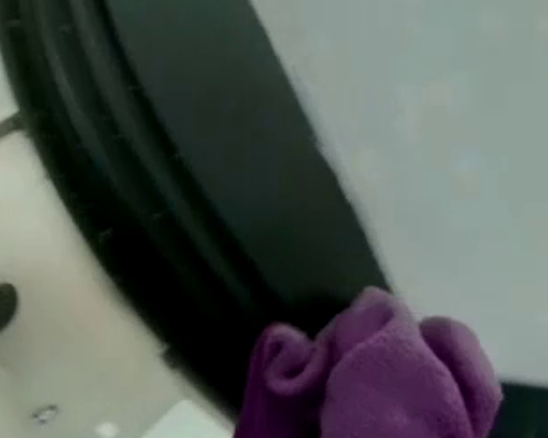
Input: At what distance from the camera does the surface at (322, 352) appear in inches? A rough figure will do.
Output: 3 in
Input: Depth of the purple cloth near (369, 390) from the viewer in inches? A rough figure will do.
Output: 3 in
Input: How far away does the surface at (473, 406) sit from the point where this was shot in inches? A rough figure will do.
Output: 2 in
